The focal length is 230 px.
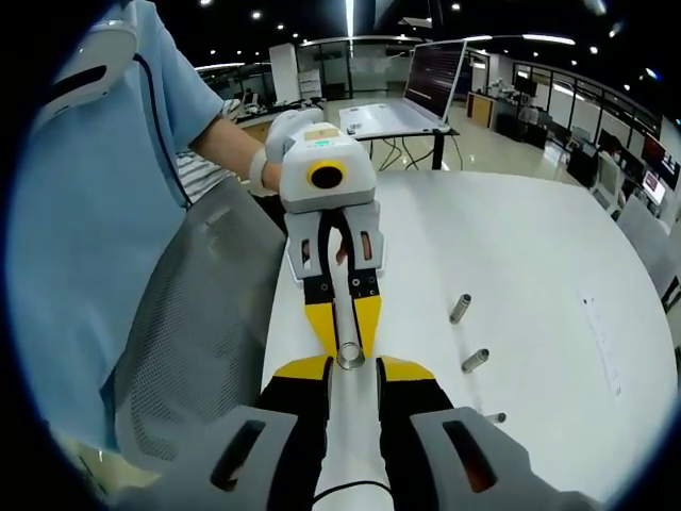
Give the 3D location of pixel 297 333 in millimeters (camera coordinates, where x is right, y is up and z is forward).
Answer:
(-73, -102, 297)

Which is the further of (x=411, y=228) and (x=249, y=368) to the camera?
(x=411, y=228)

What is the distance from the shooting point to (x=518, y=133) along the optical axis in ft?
9.797

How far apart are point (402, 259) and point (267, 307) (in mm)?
240

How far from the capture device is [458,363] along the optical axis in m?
0.246

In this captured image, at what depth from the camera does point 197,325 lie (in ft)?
0.771

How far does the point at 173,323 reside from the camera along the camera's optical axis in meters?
0.206

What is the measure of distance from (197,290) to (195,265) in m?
0.034

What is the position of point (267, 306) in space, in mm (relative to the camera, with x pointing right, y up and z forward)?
(-137, -75, 353)

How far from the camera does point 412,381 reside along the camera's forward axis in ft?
0.265

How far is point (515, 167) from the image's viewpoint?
7.392 ft

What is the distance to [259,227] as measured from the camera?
38.1 centimetres

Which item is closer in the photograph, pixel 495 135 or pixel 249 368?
pixel 249 368

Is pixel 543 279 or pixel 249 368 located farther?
pixel 543 279

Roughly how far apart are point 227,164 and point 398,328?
0.340 meters

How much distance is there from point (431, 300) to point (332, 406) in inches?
7.88

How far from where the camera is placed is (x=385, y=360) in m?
0.106
